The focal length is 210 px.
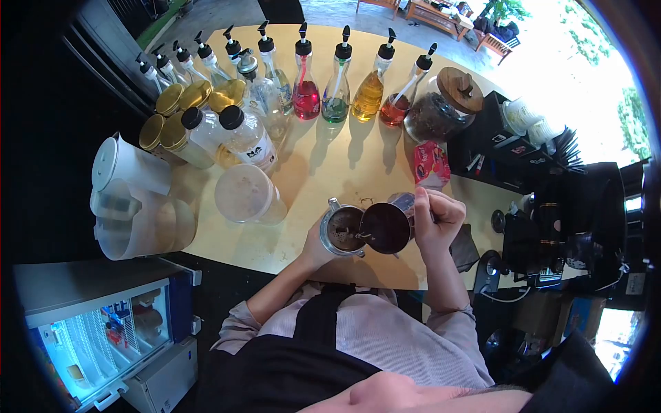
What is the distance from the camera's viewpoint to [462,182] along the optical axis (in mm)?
551

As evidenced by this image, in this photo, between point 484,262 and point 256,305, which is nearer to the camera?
point 256,305

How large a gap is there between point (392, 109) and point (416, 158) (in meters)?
0.143

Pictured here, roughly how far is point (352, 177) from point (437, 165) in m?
0.211

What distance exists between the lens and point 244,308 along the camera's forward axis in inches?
15.52

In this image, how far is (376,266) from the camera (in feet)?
1.645

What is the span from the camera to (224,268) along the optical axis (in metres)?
1.364

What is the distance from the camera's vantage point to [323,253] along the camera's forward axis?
45.2cm

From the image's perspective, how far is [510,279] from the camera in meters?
0.536

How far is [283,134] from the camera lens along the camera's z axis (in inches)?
20.14

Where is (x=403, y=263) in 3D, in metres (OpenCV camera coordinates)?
(0.176, 0.129, 0.510)

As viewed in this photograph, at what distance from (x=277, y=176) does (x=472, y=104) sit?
0.491 m

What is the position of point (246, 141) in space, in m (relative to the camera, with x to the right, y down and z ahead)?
(-0.155, -0.126, 0.333)

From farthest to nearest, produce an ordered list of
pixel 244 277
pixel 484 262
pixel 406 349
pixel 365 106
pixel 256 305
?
pixel 244 277 > pixel 484 262 > pixel 365 106 > pixel 256 305 > pixel 406 349

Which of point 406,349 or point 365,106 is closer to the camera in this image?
point 406,349

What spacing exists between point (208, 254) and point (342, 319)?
395 millimetres

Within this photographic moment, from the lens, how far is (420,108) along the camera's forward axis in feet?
1.515

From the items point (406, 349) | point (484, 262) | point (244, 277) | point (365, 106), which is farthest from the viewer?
point (244, 277)

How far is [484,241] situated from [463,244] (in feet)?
0.358

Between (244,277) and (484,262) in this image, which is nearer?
(484,262)

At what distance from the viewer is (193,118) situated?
0.905 feet

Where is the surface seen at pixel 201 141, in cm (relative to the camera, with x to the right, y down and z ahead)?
(-28.5, -15.3, 36.7)

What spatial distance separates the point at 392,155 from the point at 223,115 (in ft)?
1.369
